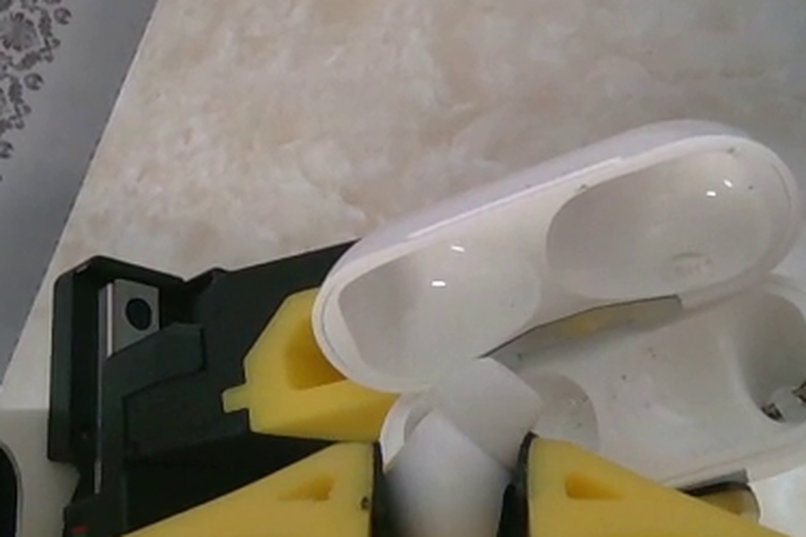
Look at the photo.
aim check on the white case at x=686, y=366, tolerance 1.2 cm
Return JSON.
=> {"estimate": false}
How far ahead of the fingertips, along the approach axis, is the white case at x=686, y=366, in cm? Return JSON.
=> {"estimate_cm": 1.3}
